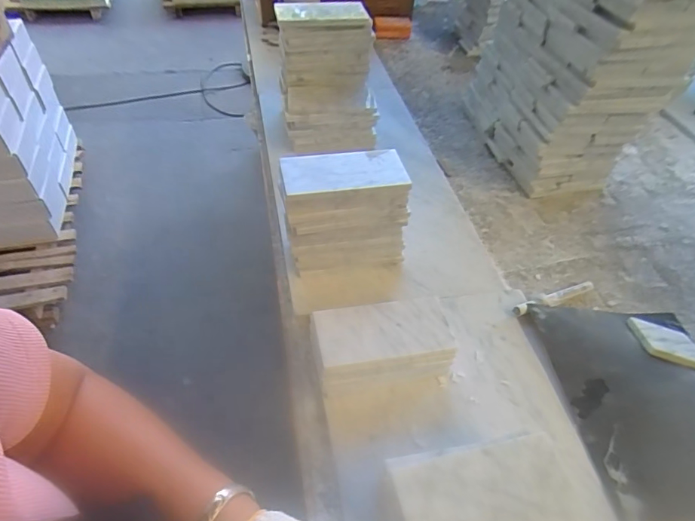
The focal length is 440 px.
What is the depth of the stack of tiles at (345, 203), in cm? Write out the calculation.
Opposite edges: (281, 187), (411, 187)
Real size ≈ 17.1 cm
Size in the image = 411 - 281 = 130 px
Depth = focal length * real size / size in the image = 440 * 17.1 / 130 = 57.9 cm
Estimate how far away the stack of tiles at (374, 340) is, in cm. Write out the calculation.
Opposite edges: (316, 359), (453, 336)
Real size ≈ 16.0 cm
Size in the image = sqrt((453 - 316)^2 + (359 - 336)^2) = 139 px
Depth = focal length * real size / size in the image = 440 * 16.0 / 139 = 50.6 cm
